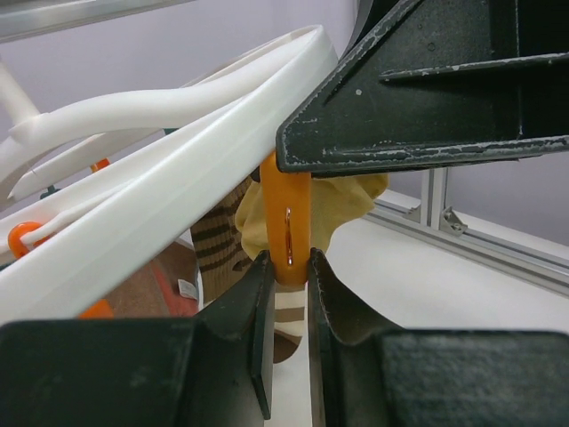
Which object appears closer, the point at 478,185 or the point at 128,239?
the point at 128,239

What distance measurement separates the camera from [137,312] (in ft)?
0.961

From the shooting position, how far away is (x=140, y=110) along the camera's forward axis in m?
0.163

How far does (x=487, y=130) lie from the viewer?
9.8cm

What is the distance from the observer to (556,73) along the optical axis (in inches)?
3.59

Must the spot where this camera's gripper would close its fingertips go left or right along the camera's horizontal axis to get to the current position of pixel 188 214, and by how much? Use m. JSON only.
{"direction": "left", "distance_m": 0.029}

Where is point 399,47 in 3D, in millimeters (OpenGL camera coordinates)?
(30, 46, -95)

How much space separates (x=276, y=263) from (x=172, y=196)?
0.157ft

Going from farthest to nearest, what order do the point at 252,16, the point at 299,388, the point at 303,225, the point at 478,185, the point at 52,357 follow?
1. the point at 478,185
2. the point at 252,16
3. the point at 299,388
4. the point at 303,225
5. the point at 52,357

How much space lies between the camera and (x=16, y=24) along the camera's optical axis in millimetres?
179

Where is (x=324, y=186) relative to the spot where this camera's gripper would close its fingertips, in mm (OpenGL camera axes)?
(16, 32, -16)

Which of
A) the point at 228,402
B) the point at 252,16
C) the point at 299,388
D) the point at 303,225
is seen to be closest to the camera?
the point at 228,402

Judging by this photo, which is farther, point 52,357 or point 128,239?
point 128,239

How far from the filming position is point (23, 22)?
0.181 metres

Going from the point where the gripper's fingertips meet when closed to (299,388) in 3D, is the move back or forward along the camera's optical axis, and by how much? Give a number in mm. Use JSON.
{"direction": "forward", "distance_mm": 329}

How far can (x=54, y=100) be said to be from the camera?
47.7 centimetres

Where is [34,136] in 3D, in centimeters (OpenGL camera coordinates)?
(-13.4, 4.1, -18.1)

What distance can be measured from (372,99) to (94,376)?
8.8 cm

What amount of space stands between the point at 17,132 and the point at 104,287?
0.148m

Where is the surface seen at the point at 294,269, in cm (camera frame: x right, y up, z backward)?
(0.2, -2.0, -12.5)

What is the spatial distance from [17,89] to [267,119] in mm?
165

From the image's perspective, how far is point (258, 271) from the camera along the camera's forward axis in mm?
114

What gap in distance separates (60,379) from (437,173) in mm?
657

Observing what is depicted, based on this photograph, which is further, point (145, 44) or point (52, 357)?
point (145, 44)

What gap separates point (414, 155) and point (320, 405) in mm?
66

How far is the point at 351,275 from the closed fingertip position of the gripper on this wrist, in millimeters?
522

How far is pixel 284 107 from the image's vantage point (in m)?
0.110
